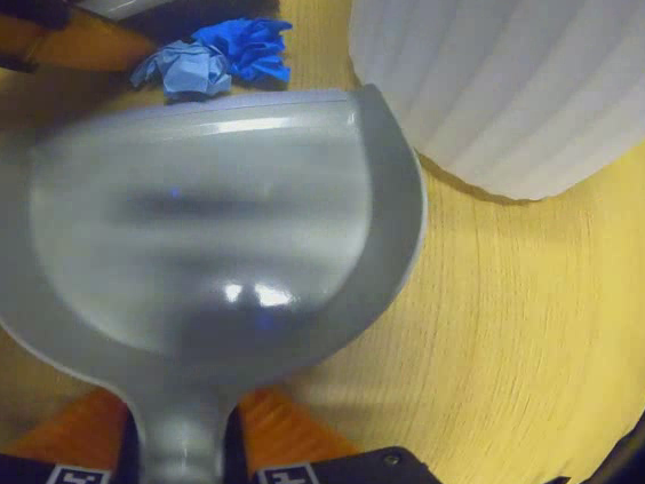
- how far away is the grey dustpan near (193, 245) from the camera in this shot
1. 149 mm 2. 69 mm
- 1
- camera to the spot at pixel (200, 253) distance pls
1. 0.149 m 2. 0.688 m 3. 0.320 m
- 1
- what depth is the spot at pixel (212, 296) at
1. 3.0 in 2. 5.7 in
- 2
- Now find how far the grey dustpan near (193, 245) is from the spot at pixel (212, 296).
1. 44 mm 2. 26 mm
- 2
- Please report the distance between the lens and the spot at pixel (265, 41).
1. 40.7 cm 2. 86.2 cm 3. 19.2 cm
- 3
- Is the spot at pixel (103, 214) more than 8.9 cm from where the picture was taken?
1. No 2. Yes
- 2
